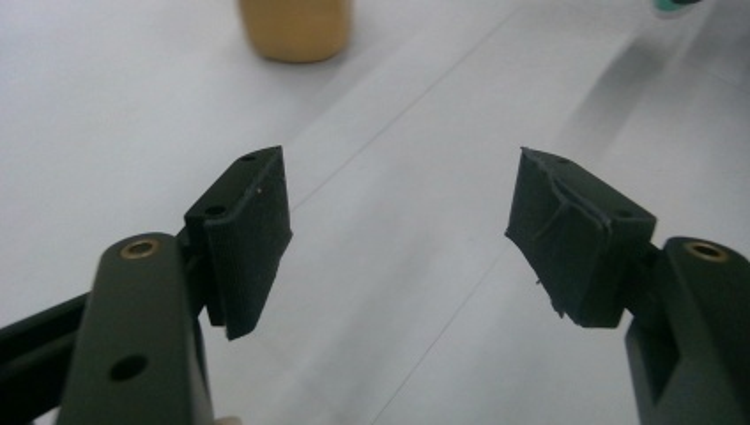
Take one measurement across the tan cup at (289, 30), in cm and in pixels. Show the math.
Real size ≈ 5.9 cm
Edges: (248, 30), (349, 30)
Size in the image = 349 − 248 = 101 px
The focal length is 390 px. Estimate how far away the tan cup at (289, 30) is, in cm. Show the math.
Distance = focal length × real size ÷ size in the image = 390 × 5.9 ÷ 101 = 22.8 cm
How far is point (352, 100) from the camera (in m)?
0.229
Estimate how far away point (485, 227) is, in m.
0.193
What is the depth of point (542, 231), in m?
0.096
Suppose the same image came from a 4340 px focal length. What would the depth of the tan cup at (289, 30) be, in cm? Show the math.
Distance = focal length × real size ÷ size in the image = 4340 × 5.9 ÷ 101 = 253.5 cm
